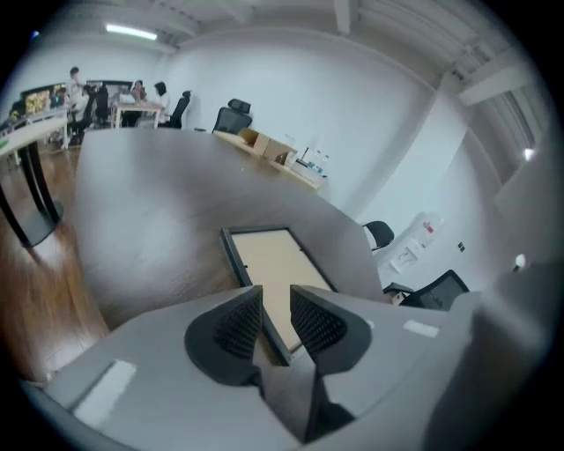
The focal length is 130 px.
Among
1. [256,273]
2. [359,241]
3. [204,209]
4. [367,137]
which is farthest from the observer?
[367,137]

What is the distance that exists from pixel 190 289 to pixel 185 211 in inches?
5.07

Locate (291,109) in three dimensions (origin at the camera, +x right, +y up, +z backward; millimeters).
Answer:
(130, 1399, -1330)

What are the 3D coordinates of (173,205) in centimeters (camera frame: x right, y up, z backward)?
(-17.6, 3.0, -18.2)

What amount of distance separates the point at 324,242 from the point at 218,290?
26.0 centimetres

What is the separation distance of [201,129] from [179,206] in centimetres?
168.0

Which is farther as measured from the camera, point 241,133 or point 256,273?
point 241,133

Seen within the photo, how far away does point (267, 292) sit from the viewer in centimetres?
15.0

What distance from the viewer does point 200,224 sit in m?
0.19

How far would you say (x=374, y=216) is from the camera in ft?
4.31

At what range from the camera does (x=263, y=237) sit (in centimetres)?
22.3

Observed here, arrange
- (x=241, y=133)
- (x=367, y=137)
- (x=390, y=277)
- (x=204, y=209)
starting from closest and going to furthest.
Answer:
(x=204, y=209)
(x=241, y=133)
(x=367, y=137)
(x=390, y=277)

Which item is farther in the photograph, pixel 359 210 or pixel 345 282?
pixel 359 210

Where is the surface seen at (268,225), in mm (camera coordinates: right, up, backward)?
(-25, -3, -265)

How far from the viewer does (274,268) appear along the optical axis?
182mm

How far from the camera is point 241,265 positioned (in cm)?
15.8

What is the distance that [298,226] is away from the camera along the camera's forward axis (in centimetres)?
31.7

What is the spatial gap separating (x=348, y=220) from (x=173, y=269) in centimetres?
64.1

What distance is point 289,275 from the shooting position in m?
0.18

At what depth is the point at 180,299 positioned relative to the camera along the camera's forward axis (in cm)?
10.1

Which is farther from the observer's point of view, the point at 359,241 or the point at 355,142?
the point at 355,142

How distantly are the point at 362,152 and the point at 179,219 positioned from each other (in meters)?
1.73

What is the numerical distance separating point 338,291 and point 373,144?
5.490 ft
